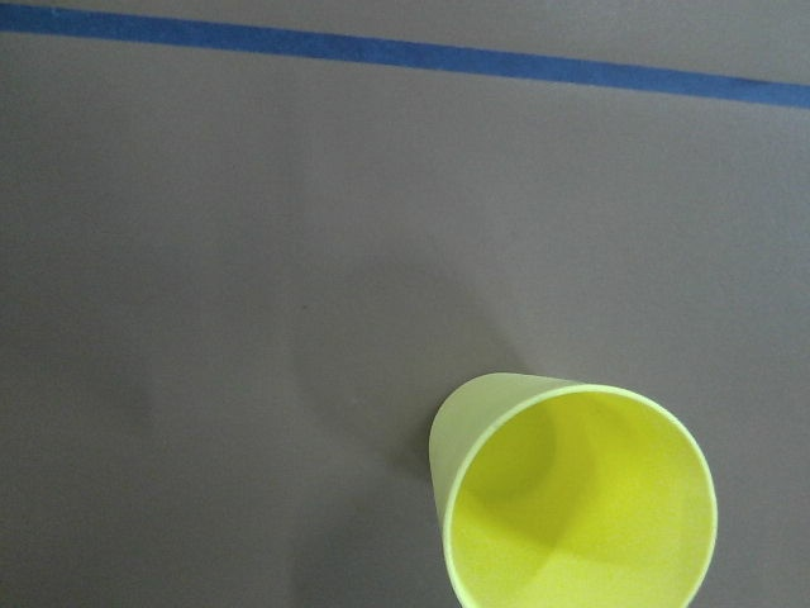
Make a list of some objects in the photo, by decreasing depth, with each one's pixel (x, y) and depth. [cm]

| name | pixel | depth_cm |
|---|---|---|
| blue tape strip | [586, 75] | 23.5 |
| yellow plastic cup | [551, 493] | 22.7 |

